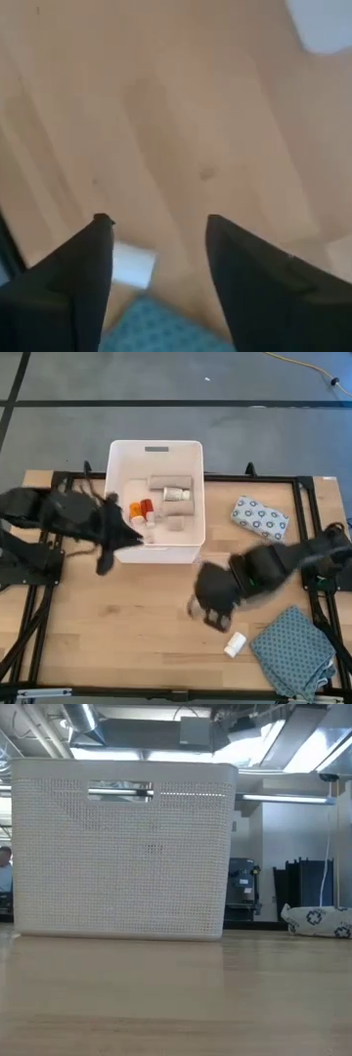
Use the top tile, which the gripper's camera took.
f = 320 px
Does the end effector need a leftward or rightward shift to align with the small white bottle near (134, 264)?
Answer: left
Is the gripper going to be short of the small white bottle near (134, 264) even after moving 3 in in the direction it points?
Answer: Yes
